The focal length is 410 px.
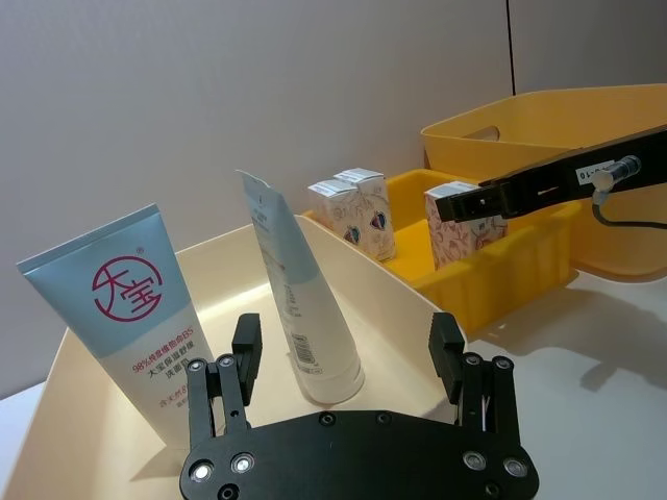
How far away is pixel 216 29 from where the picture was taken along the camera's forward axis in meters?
0.41

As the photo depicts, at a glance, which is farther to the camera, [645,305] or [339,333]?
[645,305]

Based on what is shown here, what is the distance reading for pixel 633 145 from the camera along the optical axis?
20.0 cm

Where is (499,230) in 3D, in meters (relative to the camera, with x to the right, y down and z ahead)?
(0.134, -0.017, 0.327)

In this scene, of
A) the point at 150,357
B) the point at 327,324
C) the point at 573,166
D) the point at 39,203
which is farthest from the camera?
the point at 39,203

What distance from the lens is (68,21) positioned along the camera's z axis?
0.36 metres

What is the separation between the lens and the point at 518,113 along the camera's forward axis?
0.58 metres

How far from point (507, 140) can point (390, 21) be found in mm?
241

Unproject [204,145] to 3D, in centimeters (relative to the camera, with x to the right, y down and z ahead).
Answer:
(-13.7, -11.5, 43.9)

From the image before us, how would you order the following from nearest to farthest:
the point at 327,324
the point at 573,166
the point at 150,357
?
the point at 573,166 < the point at 150,357 < the point at 327,324

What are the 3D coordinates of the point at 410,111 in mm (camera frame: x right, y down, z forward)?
(99, -178, 521)

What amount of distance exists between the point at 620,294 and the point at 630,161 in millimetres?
180

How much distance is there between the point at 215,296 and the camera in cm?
48.0

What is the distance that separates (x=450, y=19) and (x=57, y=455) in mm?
580

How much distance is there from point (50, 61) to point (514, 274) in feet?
1.45

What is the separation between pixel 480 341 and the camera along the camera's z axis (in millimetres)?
328

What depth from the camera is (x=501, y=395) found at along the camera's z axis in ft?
0.46

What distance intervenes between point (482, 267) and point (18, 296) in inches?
17.41

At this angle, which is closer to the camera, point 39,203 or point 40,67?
point 40,67

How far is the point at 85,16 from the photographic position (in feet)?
1.19

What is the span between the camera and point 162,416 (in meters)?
0.25

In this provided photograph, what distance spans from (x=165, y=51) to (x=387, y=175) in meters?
0.29

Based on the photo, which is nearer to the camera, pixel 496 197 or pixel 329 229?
pixel 496 197
